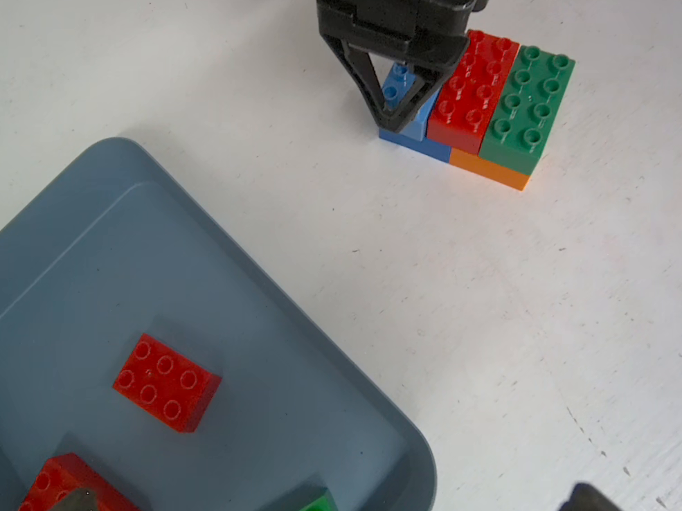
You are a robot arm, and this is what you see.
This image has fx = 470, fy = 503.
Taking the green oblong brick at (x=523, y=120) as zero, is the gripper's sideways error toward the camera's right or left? Left
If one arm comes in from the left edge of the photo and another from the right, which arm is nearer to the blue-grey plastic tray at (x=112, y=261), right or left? Left
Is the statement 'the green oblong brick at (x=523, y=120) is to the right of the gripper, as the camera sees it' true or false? True
